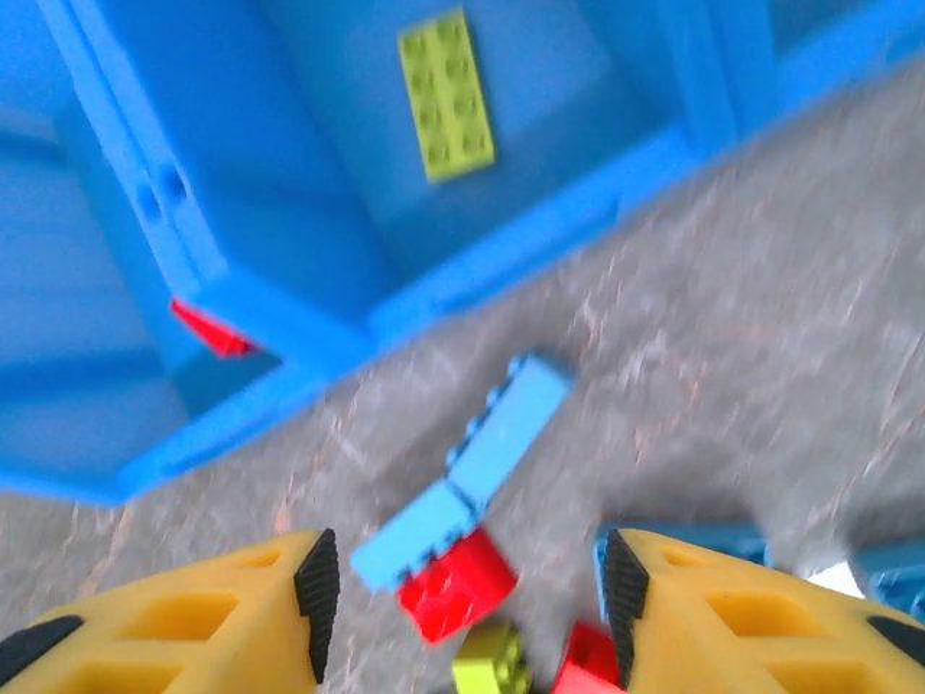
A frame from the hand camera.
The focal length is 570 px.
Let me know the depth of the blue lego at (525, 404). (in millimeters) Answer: 221 mm
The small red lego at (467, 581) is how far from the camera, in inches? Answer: 10 in
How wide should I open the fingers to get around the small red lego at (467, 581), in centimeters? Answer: 3 cm
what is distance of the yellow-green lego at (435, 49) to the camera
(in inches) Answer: 9 in
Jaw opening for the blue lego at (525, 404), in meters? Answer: 0.02 m
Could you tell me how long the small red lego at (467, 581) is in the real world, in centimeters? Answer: 5 cm
